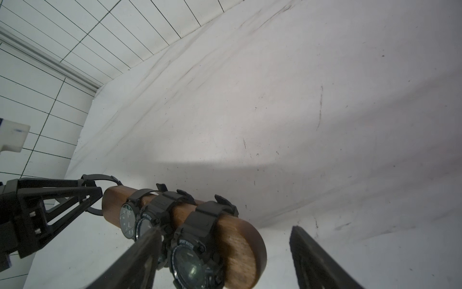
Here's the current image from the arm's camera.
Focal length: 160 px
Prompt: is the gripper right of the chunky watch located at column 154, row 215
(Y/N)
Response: Y

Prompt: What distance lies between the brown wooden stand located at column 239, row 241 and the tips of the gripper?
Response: Around 4.1 centimeters to the brown wooden stand located at column 239, row 241.

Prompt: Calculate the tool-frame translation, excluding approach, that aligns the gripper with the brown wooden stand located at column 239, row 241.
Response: In the gripper's frame, pointing the fingers straight at the brown wooden stand located at column 239, row 241 calls for a shift of 1.1 centimeters right and 3.4 centimeters down.

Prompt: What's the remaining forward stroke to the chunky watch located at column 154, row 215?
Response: About 5.4 centimeters along the axis.

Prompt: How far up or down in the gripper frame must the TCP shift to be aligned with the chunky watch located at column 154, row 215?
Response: The up/down offset of the chunky watch located at column 154, row 215 from the tool axis, in gripper coordinates, is 4.6 centimeters down.

